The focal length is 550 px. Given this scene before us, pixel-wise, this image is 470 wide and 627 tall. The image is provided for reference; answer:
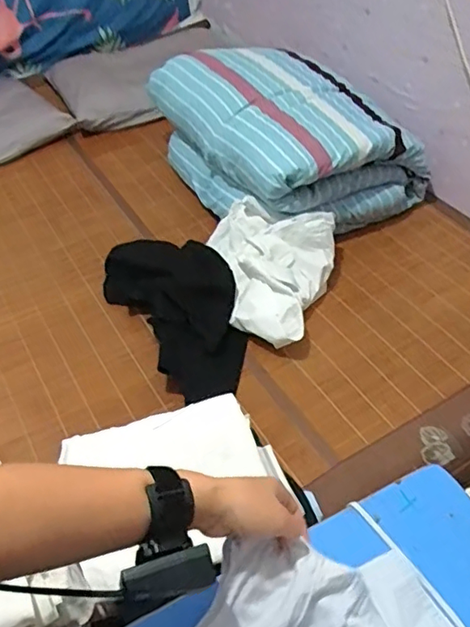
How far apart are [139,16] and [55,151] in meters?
0.769

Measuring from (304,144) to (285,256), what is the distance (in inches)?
10.04

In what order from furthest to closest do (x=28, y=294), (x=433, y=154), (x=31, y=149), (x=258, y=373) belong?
(x=31, y=149) > (x=433, y=154) > (x=28, y=294) > (x=258, y=373)

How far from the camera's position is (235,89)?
4.733 feet

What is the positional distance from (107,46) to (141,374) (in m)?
1.524

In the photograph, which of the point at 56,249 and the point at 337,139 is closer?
the point at 337,139

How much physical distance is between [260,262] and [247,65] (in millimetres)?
581

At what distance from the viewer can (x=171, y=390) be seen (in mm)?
1125

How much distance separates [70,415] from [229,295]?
1.425 ft

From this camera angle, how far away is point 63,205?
1643mm

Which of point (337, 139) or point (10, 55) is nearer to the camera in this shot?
point (337, 139)

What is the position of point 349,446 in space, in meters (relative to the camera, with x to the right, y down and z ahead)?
(0.212, 0.249, 1.032)

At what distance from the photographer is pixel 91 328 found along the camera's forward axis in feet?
4.188

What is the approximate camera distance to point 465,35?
1.275 meters

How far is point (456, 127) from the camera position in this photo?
1405 mm

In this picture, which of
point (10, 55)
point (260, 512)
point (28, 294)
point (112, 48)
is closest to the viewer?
point (260, 512)

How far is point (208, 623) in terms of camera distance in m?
0.478

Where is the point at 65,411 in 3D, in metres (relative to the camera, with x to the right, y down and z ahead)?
(-0.344, 0.199, 1.119)

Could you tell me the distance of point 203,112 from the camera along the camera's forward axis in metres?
1.425

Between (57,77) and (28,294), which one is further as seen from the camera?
(57,77)

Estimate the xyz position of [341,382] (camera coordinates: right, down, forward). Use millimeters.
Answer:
(221, 142, 1147)

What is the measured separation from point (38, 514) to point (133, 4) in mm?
2158

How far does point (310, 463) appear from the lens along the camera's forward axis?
100.8cm
